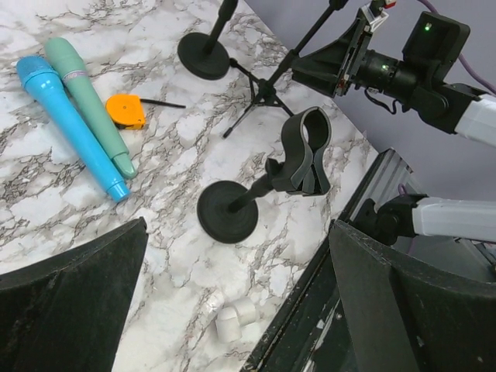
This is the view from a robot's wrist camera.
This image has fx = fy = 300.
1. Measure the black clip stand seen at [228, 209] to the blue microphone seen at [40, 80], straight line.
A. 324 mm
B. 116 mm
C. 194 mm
A. 324 mm
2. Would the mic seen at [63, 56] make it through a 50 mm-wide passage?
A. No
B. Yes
B. Yes
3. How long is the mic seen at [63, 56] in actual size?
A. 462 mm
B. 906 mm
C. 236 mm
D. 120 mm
C. 236 mm
